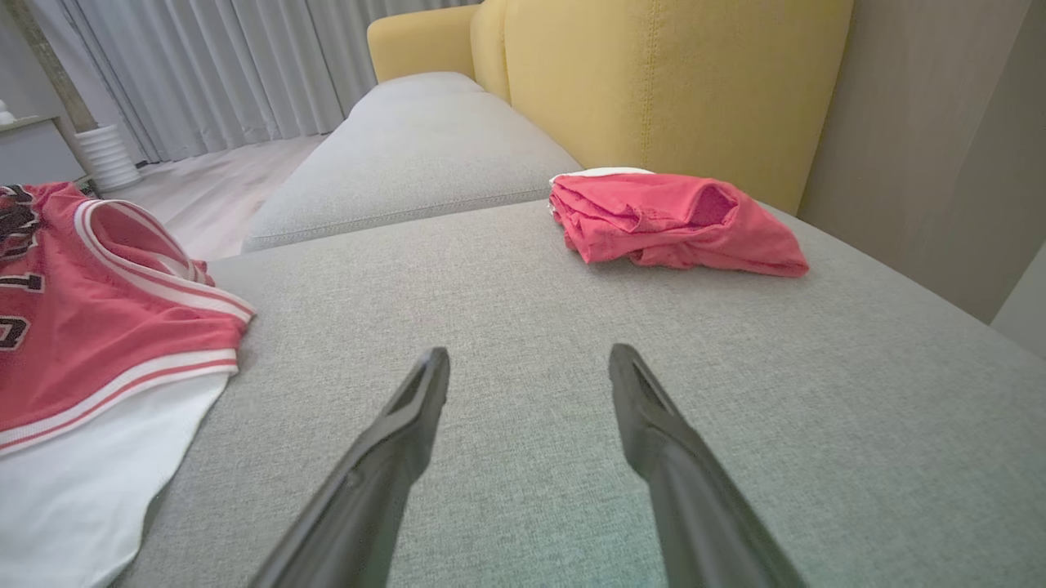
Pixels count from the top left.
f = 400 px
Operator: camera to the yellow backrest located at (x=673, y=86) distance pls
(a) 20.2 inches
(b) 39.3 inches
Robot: (a)
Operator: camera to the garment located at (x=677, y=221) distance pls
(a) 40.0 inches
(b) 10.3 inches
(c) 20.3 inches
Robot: (b)
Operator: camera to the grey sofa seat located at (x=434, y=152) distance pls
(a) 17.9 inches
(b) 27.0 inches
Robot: (b)
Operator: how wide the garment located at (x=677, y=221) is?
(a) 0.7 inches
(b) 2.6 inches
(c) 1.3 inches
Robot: (b)
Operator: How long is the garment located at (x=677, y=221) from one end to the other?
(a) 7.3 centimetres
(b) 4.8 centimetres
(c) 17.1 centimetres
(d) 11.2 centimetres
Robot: (c)
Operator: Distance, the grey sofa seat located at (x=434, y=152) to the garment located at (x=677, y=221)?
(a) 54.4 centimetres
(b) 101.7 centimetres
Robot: (a)
